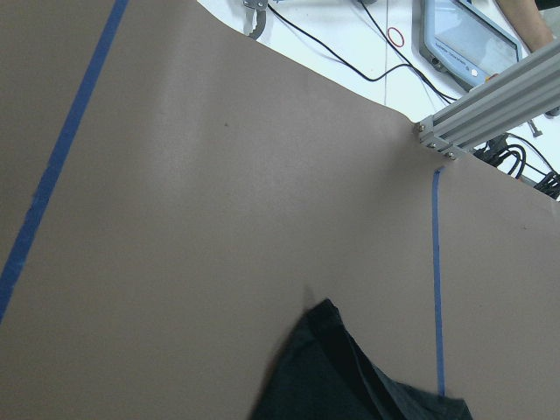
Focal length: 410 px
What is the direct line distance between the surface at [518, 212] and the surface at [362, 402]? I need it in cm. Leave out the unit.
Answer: 39.2
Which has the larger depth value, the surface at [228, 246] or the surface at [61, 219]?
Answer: surface at [228, 246]
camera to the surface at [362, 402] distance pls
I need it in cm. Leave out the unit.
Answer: 36.1
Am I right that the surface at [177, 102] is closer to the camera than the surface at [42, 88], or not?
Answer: No
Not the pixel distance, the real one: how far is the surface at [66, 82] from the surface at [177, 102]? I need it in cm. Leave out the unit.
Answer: 8.9
